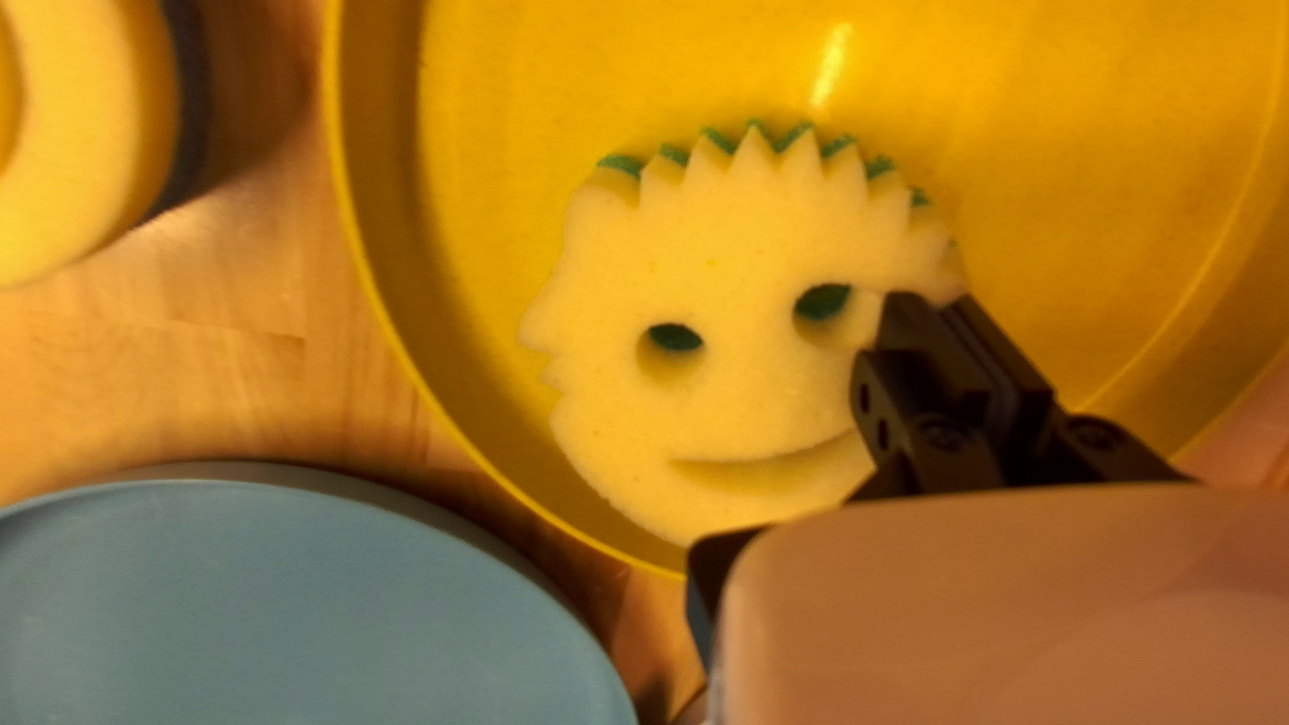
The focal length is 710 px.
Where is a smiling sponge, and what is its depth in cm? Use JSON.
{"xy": [740, 245], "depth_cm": 14.9}
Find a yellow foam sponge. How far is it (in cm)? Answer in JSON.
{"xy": [87, 49], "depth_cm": 12.7}
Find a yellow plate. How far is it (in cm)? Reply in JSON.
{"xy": [1076, 117], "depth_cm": 18.2}
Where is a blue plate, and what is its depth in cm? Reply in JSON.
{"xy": [235, 593], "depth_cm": 23.2}
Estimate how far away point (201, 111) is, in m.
0.168
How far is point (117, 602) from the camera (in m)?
0.230
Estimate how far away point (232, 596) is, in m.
0.232
